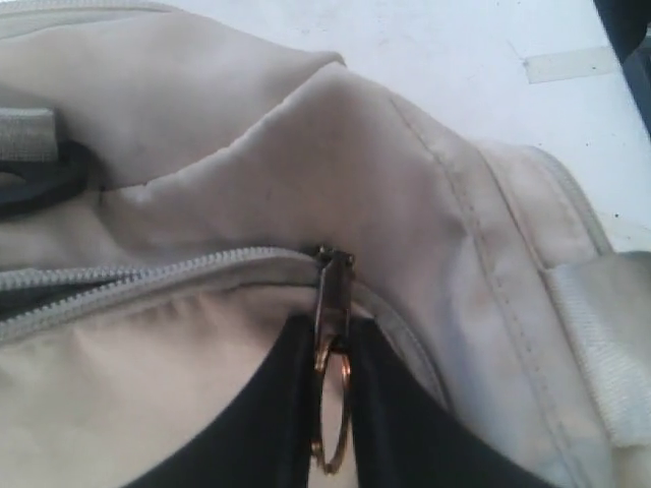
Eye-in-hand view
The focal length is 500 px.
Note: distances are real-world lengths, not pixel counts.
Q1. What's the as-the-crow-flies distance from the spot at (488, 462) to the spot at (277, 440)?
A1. Best guess: 0.028 metres.

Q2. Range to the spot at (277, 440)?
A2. Roughly 0.070 metres from the viewpoint.

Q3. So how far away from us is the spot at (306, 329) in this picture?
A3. Approximately 0.106 metres.

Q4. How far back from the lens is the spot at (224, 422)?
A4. About 0.075 metres.

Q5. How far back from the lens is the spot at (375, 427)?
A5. Its depth is about 0.074 metres.

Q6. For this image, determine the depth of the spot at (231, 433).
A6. It's roughly 0.071 metres from the lens.

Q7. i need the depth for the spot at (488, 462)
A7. About 0.064 metres.

